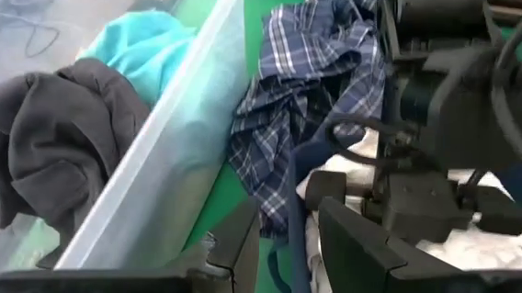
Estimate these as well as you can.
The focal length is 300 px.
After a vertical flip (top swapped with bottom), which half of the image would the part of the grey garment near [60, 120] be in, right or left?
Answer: left
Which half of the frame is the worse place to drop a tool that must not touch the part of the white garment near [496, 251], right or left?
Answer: right
